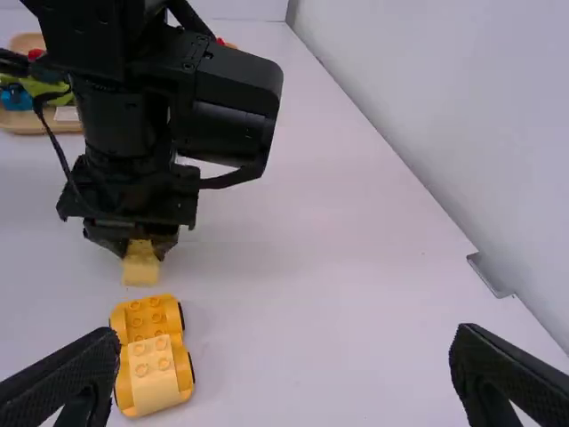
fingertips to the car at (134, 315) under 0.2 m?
no
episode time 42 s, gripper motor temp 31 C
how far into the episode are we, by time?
42 s
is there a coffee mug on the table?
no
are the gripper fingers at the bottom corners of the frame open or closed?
open
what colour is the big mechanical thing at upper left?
It's black.
